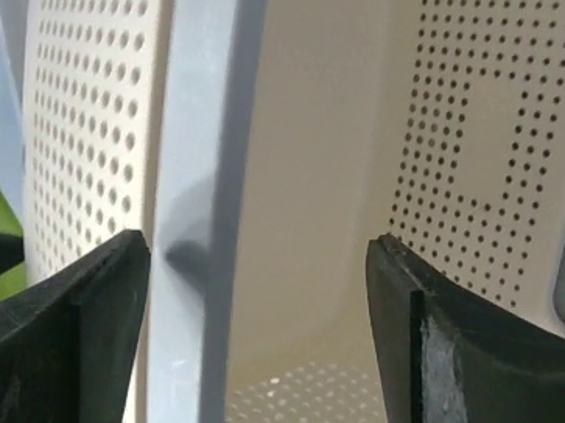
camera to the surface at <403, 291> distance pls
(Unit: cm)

Looks like 11.0 centimeters.

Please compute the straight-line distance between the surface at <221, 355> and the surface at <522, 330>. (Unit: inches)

Around 3.0 inches, point to point.

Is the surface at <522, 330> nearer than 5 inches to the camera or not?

yes

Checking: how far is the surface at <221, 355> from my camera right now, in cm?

It's about 14.5 centimeters away.

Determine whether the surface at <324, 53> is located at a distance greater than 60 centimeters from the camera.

no

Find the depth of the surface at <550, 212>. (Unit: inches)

Around 13.9 inches.

